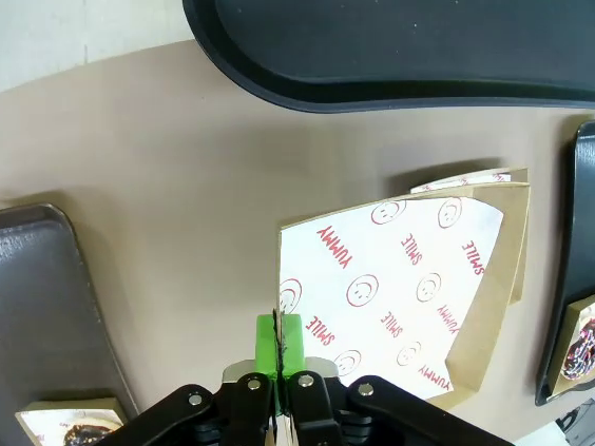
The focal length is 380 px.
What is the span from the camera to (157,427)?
0.265ft

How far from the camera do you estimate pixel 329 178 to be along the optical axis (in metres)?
0.315

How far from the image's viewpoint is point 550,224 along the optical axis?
1.202 feet

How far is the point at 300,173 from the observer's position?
1.016ft

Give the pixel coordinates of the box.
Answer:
(408, 289)

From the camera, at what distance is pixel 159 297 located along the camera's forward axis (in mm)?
319

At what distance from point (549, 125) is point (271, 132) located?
293 millimetres

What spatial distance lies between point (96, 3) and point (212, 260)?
243mm

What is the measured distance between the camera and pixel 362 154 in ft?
1.028

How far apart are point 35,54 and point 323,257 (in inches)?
11.62

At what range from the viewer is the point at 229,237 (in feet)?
1.032

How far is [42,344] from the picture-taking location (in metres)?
0.311

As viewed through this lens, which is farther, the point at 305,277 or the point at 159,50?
the point at 159,50

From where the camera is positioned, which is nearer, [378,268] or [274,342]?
[274,342]

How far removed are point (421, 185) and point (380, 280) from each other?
0.188 meters

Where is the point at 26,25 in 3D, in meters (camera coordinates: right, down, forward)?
(-0.232, -0.171, 0.237)

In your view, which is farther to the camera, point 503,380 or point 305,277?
point 503,380

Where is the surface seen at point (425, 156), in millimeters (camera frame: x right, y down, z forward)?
(114, -59, 322)
